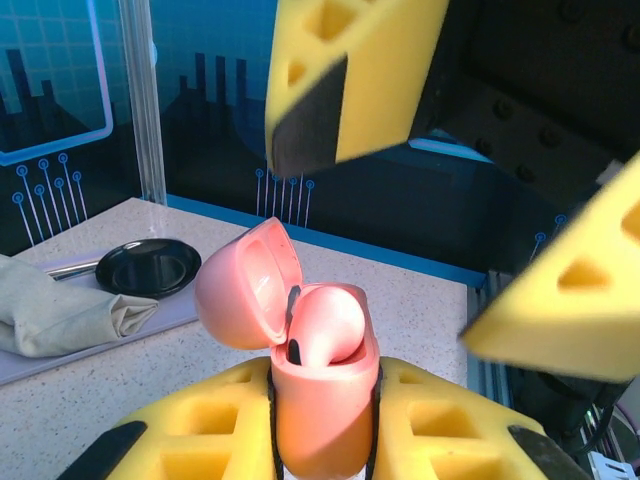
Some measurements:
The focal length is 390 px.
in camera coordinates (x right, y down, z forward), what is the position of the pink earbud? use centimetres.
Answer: (0.1, 1.6, 7.4)
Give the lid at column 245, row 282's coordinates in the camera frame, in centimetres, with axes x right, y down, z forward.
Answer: (-1.3, 0.7, 6.6)
